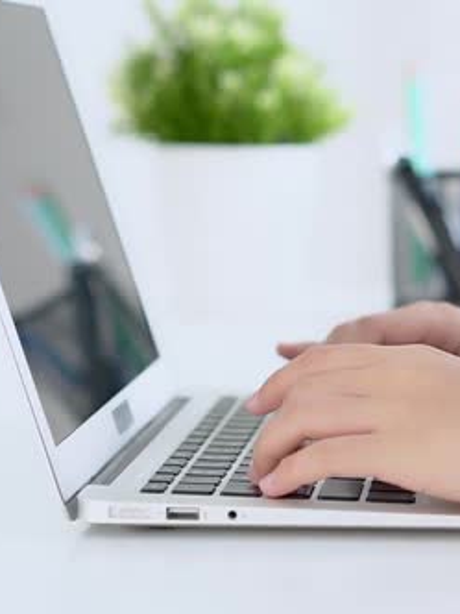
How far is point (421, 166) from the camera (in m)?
1.227
